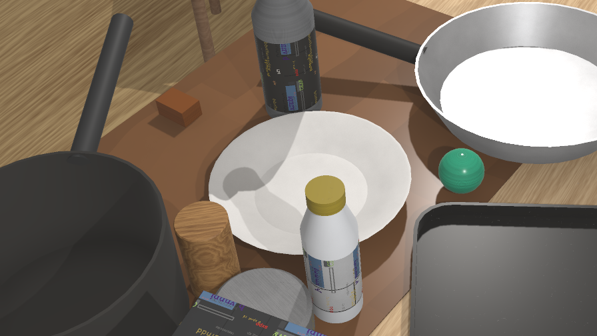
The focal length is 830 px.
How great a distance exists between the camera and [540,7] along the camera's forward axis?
924mm

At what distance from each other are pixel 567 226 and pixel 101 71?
44.7 cm

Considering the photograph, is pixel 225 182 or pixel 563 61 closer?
pixel 225 182

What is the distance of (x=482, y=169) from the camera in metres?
0.767

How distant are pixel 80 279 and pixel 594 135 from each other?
51.5 centimetres

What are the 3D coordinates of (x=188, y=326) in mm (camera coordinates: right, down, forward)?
(-69, 99, 518)

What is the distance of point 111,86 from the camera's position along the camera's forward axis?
760mm

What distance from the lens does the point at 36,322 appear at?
2.368 ft

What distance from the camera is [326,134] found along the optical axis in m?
0.849

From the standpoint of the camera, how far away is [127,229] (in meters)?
0.763

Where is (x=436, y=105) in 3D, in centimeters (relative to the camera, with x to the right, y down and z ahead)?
(14.3, -6.5, 85.8)

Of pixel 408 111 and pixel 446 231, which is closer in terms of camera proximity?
pixel 446 231

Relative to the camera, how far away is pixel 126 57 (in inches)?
82.91

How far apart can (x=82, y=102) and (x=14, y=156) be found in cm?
21.6

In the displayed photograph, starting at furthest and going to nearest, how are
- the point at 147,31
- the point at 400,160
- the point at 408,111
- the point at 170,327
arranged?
1. the point at 147,31
2. the point at 408,111
3. the point at 400,160
4. the point at 170,327

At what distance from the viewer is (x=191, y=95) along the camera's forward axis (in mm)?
939

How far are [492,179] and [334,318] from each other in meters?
0.221
